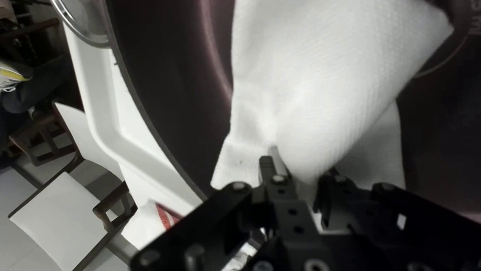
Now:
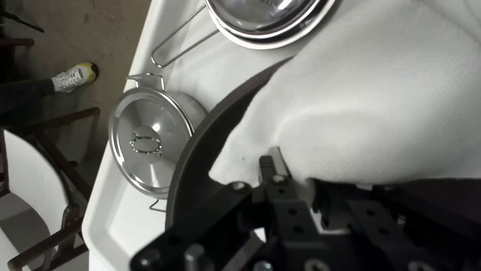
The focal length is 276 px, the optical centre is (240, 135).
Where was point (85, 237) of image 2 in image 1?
[99, 143]
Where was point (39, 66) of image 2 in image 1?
hidden
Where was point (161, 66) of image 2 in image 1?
out of view
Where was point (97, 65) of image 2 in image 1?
hidden
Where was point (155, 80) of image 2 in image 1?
out of view
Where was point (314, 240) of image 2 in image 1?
on the gripper
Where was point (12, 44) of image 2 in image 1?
[42, 27]
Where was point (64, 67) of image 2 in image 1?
hidden
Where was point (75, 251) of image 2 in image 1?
hidden
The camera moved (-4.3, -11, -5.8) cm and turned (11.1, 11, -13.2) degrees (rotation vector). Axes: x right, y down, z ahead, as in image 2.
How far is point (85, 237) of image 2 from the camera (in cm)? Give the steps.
In image 1: (99, 143)
Lens distortion: small
Without the rotation = (99, 143) rotated by (-11.1, -11, 13.2) degrees = (17, 157)
Parallax in y = 157 - 237 = -80 px
Pixels from centre = 157 - 135 = 22 px
Depth = (focal length × move down - pixels from centre × move ahead) / parallax = (276 × (-11) - 22 × (-5.8)) / (-80) = (-3036 - (-127.6)) / (-80) = -2908.4 / (-80) = 36.4 cm
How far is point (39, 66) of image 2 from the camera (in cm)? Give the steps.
In image 1: hidden, so can't triangulate
Depth by eye ≈ 172.7 cm
